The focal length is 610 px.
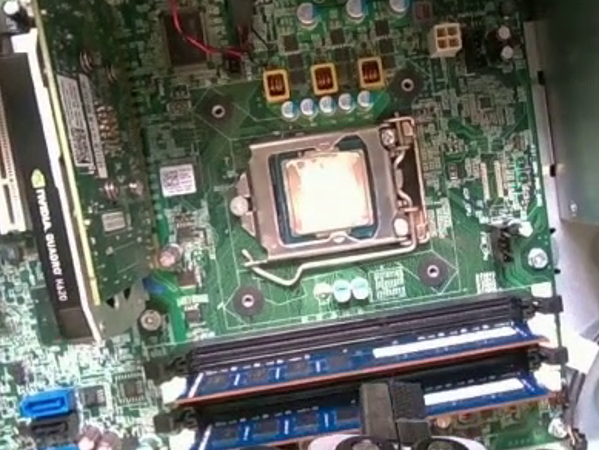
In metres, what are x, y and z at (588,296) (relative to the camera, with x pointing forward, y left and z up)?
(0.253, -0.124, -0.031)

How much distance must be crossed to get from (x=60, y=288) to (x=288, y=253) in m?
0.089

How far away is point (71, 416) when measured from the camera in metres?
0.243

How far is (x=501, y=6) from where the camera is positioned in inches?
9.23

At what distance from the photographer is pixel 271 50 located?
9.33 inches

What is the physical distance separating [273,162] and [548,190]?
116mm

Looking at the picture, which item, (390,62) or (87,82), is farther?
(390,62)

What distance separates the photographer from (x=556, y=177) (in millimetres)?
246

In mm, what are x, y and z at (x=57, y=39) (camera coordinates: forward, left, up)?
(175, 68, 52)

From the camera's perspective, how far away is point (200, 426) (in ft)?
0.765

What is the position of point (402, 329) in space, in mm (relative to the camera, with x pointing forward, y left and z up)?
(239, -41, -41)

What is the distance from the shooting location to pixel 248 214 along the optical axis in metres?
0.240

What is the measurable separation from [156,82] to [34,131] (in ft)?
0.252

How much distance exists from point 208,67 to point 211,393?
12.3 centimetres

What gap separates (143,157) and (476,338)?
0.144 meters

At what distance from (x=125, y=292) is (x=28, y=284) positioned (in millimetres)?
60

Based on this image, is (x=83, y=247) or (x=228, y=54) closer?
(x=83, y=247)

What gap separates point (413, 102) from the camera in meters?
0.238

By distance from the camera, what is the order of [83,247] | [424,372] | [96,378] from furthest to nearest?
1. [96,378]
2. [424,372]
3. [83,247]

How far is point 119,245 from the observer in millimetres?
195

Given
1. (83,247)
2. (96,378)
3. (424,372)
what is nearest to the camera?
(83,247)

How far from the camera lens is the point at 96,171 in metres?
0.185

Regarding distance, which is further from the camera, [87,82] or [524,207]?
[524,207]
